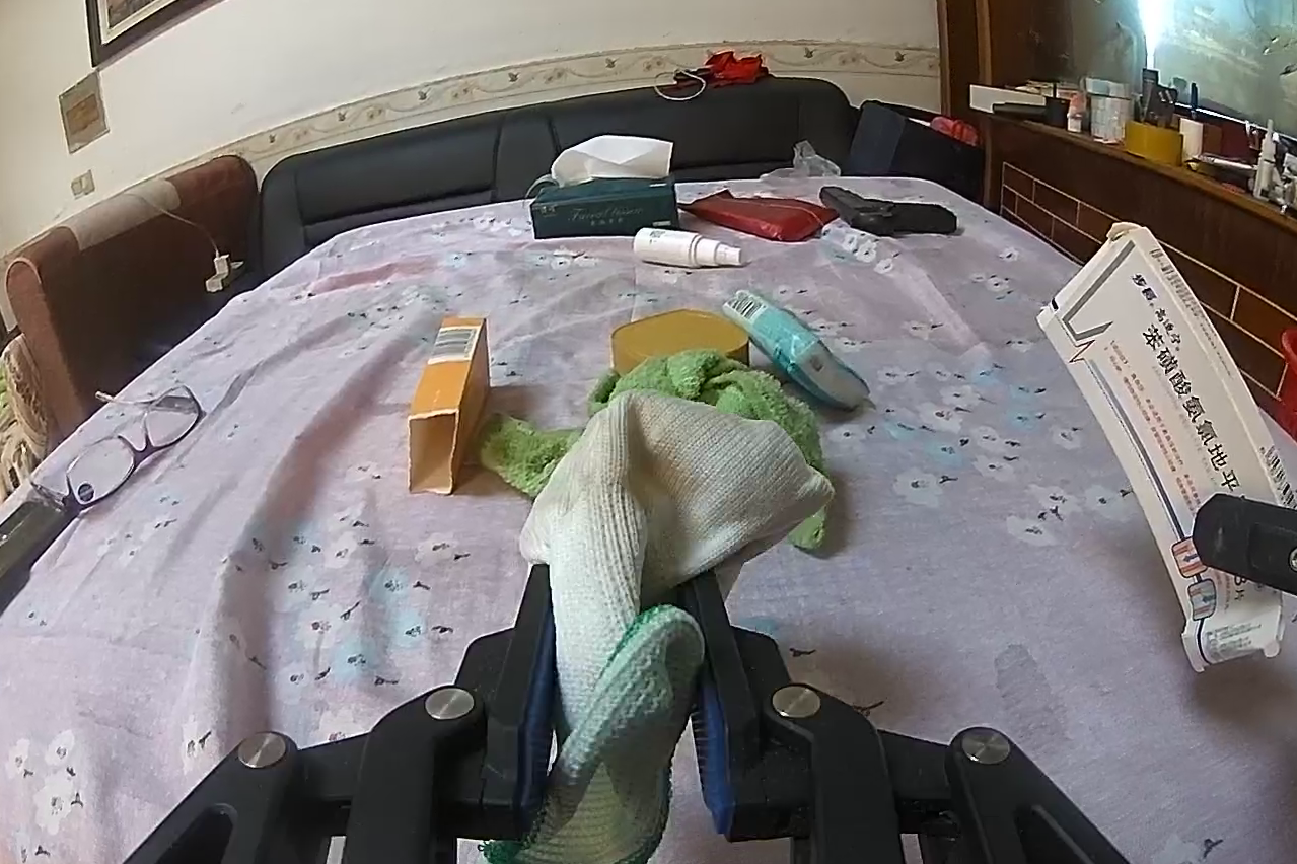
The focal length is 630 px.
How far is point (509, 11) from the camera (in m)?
1.574
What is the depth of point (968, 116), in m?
1.330
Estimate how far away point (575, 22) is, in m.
1.592
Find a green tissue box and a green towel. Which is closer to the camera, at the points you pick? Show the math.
Green tissue box: at (613, 206), depth: about 58.1 cm
Green towel: at (522, 453), depth: about 27.4 cm
Comparison: 27.4 < 58.1
Closer: green towel
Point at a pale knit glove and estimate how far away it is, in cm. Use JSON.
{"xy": [663, 485], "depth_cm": 11.6}
